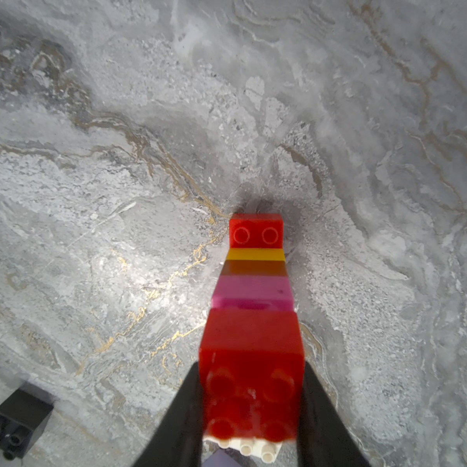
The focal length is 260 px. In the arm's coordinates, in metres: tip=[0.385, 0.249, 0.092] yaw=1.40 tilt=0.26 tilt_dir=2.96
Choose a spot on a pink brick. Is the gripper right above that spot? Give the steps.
Pink brick: pixel (250, 292)
Spot straight below the gripper: (254, 377)
Error right in the image ≈ -0.002 m
Error up in the image ≈ 0.025 m
Image right, in the arm's axes = (cos(yaw), sin(yaw)) = (cos(1.40), sin(1.40)) = (0.170, 0.985)
Image up, in the arm's axes = (-sin(yaw), cos(yaw)) = (-0.985, 0.170)
Move = error right × image right + error up × image up = -0.002 × (0.170, 0.985) + 0.025 × (-0.985, 0.170) = (-0.025, 0.002) m
New position = tip + move = (0.385, 0.249) + (-0.025, 0.002) = (0.360, 0.251) m
Distance to move = √((-0.025)² + 0.002²) = 0.025 m
Lined up (within 0.02 m)? 0.025 ≥ 0.02, so no
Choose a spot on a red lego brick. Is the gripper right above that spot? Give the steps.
Red lego brick: pixel (255, 230)
Spot straight below the gripper: (254, 377)
Error right in the image ≈ -0.001 m
Error up in the image ≈ 0.039 m
Image right, in the arm's axes = (cos(yaw), sin(yaw)) = (cos(1.40), sin(1.40)) = (0.170, 0.985)
Image up, in the arm's axes = (-sin(yaw), cos(yaw)) = (-0.985, 0.170)
Move = error right × image right + error up × image up = -0.001 × (0.170, 0.985) + 0.039 × (-0.985, 0.170) = (-0.039, 0.006) m
New position = tip + move = (0.385, 0.249) + (-0.039, 0.006) = (0.346, 0.255) m
Distance to move = √((-0.039)² + 0.006²) = 0.039 m
Lined up (within 0.02 m)? 0.039 ≥ 0.02, so no
